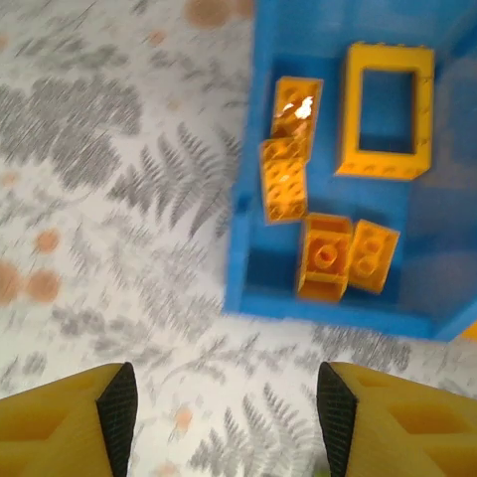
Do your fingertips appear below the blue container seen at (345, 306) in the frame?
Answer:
yes
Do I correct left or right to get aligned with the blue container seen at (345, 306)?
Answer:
right
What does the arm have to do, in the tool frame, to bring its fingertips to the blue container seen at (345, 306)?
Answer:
right by 3.3 inches / down by 3.3 inches / forward by 5.8 inches
